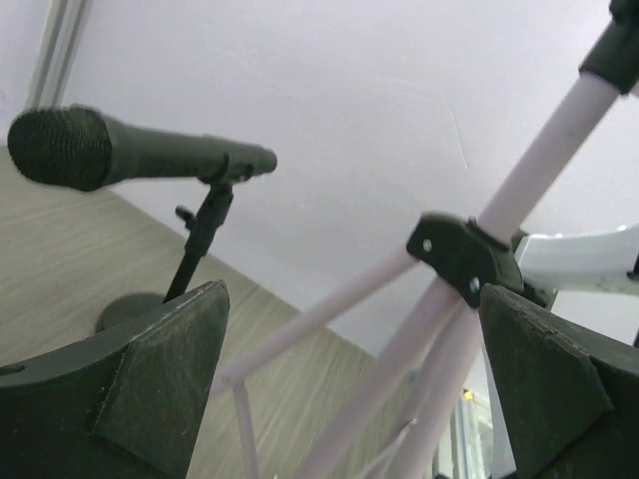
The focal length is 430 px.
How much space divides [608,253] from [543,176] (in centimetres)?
24.6

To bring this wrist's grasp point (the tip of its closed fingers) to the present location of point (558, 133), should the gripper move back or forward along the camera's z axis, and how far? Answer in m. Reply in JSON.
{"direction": "forward", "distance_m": 0.034}

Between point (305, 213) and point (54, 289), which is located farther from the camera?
point (305, 213)

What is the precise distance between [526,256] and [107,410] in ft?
1.654

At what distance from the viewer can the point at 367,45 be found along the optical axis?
0.568 metres

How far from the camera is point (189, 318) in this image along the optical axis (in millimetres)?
120

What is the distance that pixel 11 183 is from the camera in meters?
0.588

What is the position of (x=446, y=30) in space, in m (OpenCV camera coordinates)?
(0.164, -0.269, 0.540)

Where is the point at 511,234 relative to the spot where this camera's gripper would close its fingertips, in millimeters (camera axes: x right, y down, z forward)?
(83, -21, 53)

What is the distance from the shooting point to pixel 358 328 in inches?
27.18

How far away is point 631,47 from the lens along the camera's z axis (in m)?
0.162

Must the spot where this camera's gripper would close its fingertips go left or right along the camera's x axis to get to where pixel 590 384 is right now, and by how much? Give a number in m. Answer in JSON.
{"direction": "right", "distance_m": 0.039}

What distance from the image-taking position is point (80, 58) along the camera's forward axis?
26.41 inches

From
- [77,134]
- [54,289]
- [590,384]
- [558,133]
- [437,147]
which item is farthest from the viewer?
[437,147]

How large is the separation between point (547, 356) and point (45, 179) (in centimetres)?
25.6

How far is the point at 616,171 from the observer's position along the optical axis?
1.768 ft

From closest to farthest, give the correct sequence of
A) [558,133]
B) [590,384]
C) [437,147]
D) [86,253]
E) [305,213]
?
[590,384] < [558,133] < [86,253] < [437,147] < [305,213]

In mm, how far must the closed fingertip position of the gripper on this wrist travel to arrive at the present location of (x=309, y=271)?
534

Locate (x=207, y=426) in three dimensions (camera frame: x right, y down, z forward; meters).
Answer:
(-0.105, 0.177, 0.417)

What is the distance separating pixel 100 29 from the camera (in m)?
0.652

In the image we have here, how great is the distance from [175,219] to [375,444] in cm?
43.8

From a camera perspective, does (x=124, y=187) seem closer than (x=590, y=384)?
No

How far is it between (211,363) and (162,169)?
20.7cm

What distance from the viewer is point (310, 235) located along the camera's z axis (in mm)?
665

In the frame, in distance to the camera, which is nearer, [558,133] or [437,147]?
[558,133]

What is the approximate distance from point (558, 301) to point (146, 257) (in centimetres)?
57.8

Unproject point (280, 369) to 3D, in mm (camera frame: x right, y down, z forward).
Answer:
(-46, 158, 529)
